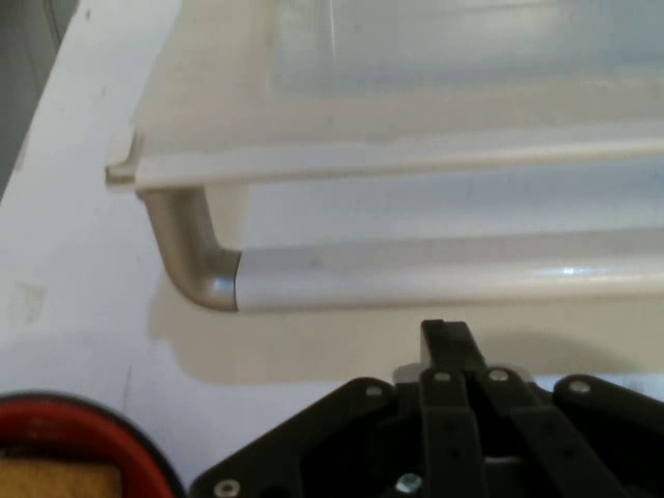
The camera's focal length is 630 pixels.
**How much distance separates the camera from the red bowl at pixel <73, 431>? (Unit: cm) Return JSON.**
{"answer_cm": 25.2}

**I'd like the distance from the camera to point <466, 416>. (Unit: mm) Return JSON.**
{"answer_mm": 113}

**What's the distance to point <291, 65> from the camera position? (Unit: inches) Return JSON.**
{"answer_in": 13.5}

